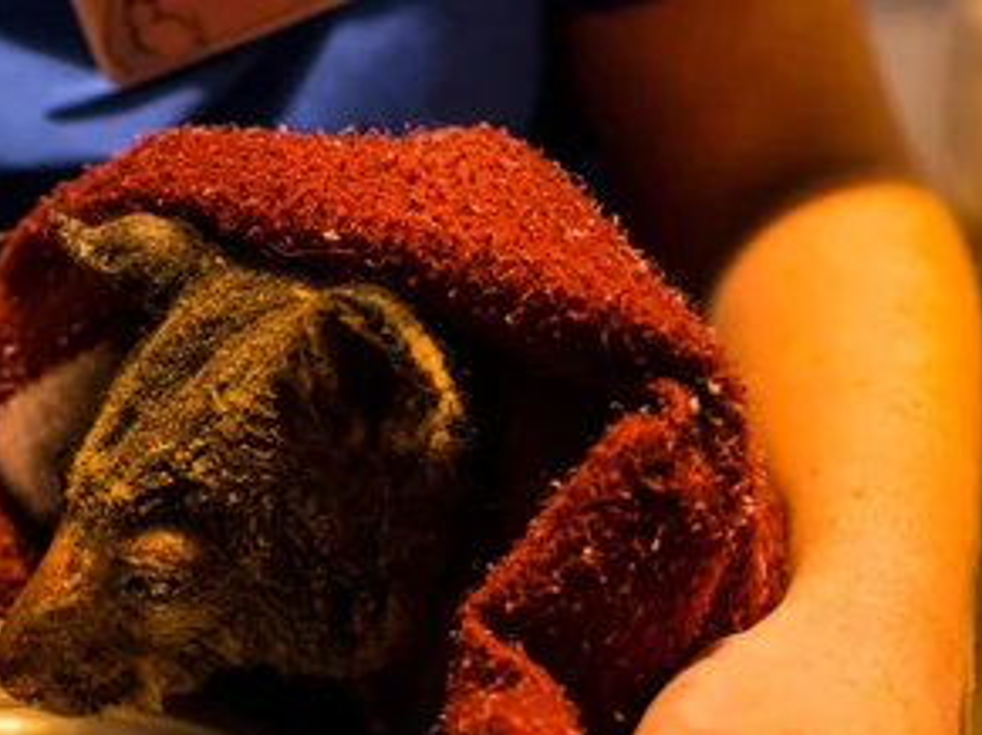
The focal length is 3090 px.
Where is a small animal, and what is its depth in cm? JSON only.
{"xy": [241, 487], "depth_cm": 57.0}
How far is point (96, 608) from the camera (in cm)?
58.1
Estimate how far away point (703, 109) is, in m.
0.752
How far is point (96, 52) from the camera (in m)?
0.697
